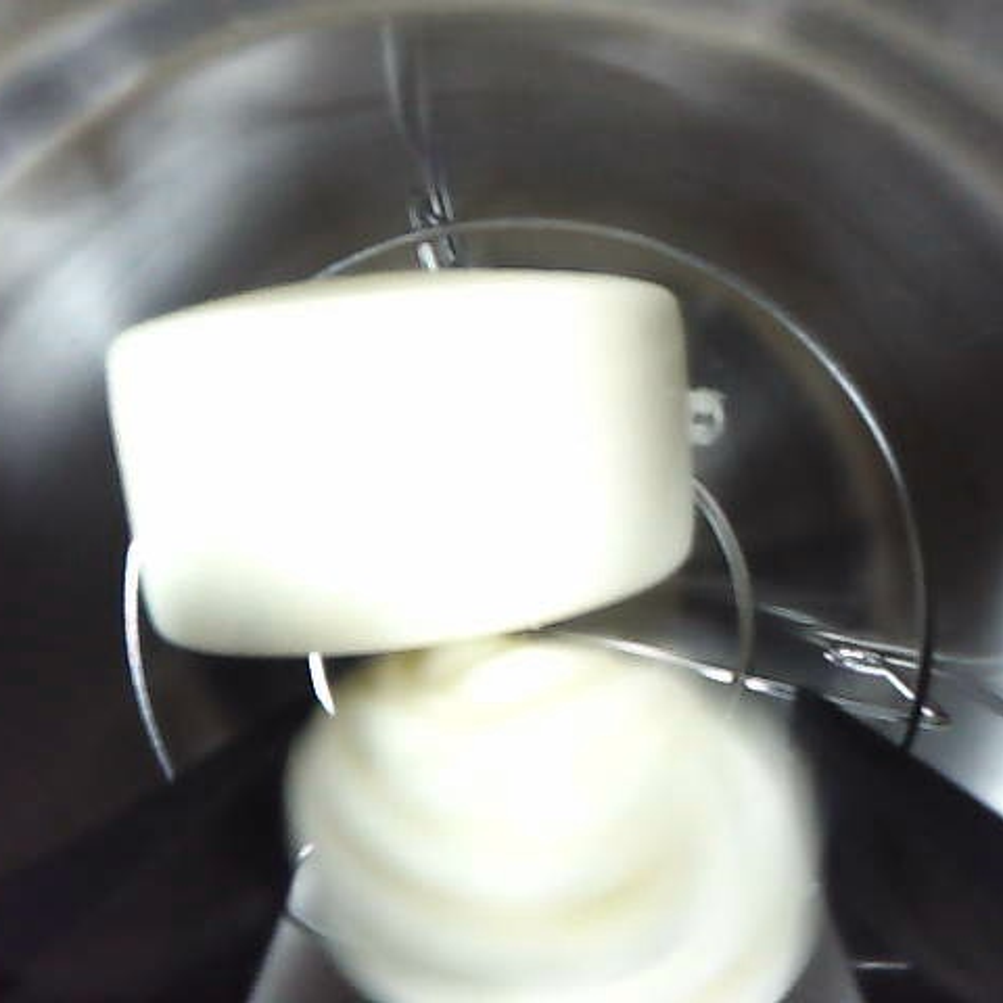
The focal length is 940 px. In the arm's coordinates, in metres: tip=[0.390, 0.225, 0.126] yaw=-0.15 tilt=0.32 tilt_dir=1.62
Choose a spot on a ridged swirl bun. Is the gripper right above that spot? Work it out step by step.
Ridged swirl bun: at (550, 838)
Spot straight below the gripper: (563, 724)
Offset right in the image ≈ 0.000 m
Offset up in the image ≈ -0.005 m
Image right, in the arm's axes = (cos(yaw), sin(yaw)) = (cos(-0.15), sin(-0.15)) = (0.989, -0.149)
Image up, in the arm's axes = (-sin(yaw), cos(yaw)) = (0.149, 0.989)
Move = offset right × image right + offset up × image up = 0.000 × (0.989, -0.149) + (-0.005) × (0.149, 0.989) = (-0.001, -0.005) m
Target = tip + move = (0.390, 0.225) + (-0.001, -0.005) = (0.389, 0.220) m
Distance to move = √((-0.001)² + (-0.005)²) = 0.005 m
Lined up (within 0.02 m)? 0.005 < 0.02, so yes
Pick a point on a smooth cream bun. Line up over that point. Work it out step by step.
Smooth cream bun: at (395, 462)
Spot straight below the gripper: (563, 724)
Offset right in the image ≈ -0.013 m
Offset up in the image ≈ 0.034 m
Image right, in the arm's axes = (cos(yaw), sin(yaw)) = (cos(-0.15), sin(-0.15)) = (0.989, -0.149)
Image up, in the arm's axes = (-sin(yaw), cos(yaw)) = (0.149, 0.989)
Move = offset right × image right + offset up × image up = -0.013 × (0.989, -0.149) + 0.034 × (0.149, 0.989) = (-0.008, 0.036) m
Target = tip + move = (0.390, 0.225) + (-0.008, 0.036) = (0.382, 0.261) m
Distance to move = √((-0.008)² + 0.036²) = 0.037 m
Already lined up (within 0.02 m)? 0.037 ≥ 0.02, so no
